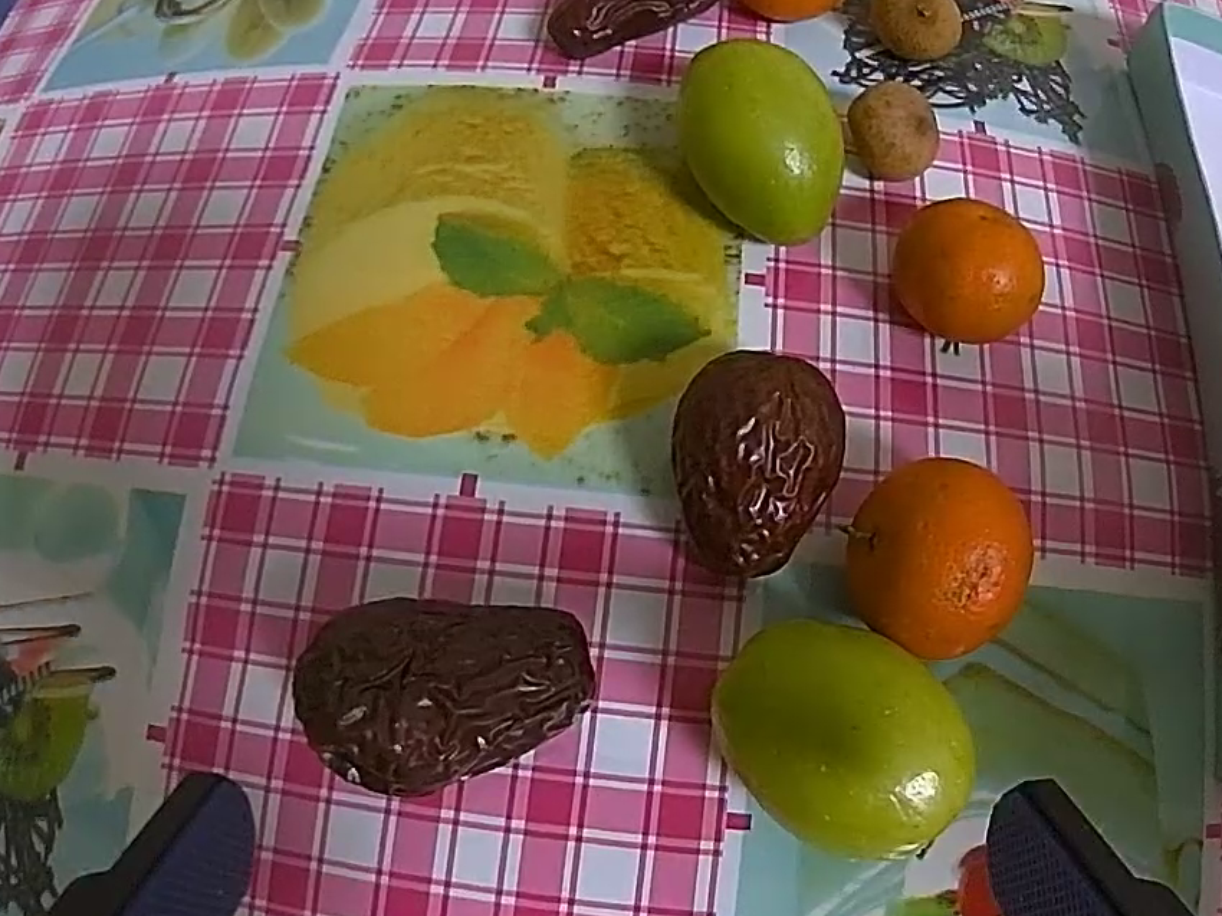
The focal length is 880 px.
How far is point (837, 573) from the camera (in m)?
0.18
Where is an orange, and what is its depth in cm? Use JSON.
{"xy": [938, 542], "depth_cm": 15.3}
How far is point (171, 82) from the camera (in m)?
0.23
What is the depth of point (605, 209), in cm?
21.2
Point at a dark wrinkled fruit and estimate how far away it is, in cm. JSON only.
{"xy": [410, 692], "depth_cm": 14.9}
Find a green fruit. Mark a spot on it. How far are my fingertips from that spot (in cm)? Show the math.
Where the fingertips would meet: at (611, 749), depth ≈ 13.1 cm
Green fruit: at (841, 731), depth ≈ 14.1 cm
Ahead = object depth - fingertip depth = 14.1 - 13.1 = 1.0 cm
Right of the fingertips ≈ 3.8 cm
Down from the fingertips ≈ 0.0 cm
Distance = √(ahead² + right² + down²) = √(1.0² + 3.8² + 0.0²) = 3.9 cm
